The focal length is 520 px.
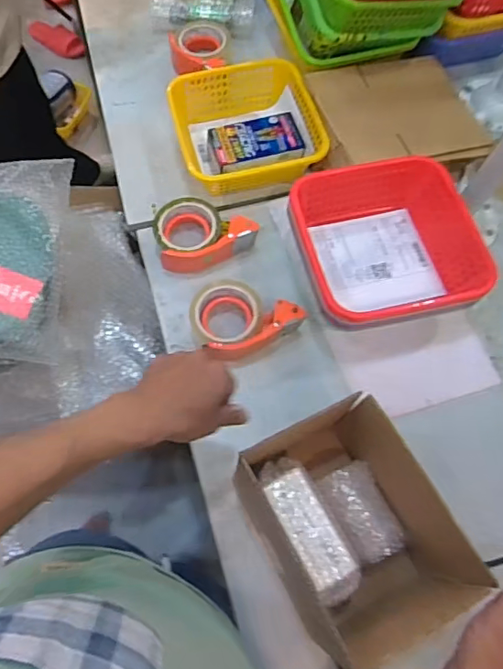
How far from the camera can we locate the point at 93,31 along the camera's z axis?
3.000 feet

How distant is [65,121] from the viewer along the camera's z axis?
5.656 feet

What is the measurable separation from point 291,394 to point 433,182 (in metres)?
0.348

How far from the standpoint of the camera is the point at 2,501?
0.368m

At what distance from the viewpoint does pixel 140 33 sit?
94.0 cm

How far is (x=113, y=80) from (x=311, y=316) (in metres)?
0.575

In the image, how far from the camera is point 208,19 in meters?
0.917

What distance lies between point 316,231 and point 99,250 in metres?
0.345

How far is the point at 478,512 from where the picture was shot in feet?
2.507

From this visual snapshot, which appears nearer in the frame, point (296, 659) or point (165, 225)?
point (296, 659)

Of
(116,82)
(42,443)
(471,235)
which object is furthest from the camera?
(116,82)

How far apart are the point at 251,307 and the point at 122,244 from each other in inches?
9.96

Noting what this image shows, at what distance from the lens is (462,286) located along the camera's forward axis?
2.345 feet

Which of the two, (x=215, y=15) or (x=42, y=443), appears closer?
(x=42, y=443)

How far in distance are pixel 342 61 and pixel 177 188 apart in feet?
1.160

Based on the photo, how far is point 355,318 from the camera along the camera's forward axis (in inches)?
25.52

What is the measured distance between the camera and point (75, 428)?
15.78 inches

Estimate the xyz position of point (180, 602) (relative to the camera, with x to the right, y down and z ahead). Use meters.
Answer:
(-0.061, 0.211, 0.421)

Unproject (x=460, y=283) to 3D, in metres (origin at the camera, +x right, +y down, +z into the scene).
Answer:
(0.272, -0.073, 0.726)

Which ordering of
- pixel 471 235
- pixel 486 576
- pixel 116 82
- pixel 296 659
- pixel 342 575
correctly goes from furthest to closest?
1. pixel 116 82
2. pixel 471 235
3. pixel 296 659
4. pixel 342 575
5. pixel 486 576

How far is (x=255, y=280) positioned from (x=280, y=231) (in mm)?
88

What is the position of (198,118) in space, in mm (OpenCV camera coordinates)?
(-100, -384, 876)

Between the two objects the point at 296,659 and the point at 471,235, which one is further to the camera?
the point at 471,235
